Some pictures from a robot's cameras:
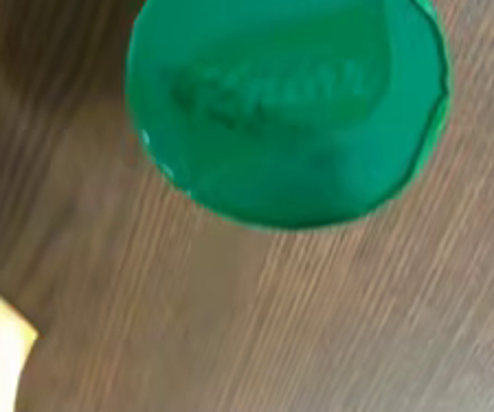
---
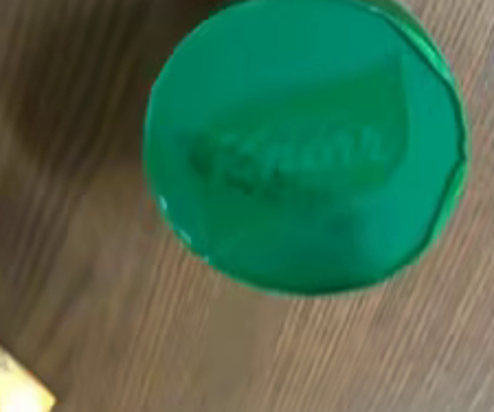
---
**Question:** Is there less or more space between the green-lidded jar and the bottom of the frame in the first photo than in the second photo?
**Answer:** more

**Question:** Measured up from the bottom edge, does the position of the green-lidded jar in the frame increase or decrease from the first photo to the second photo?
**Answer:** decrease

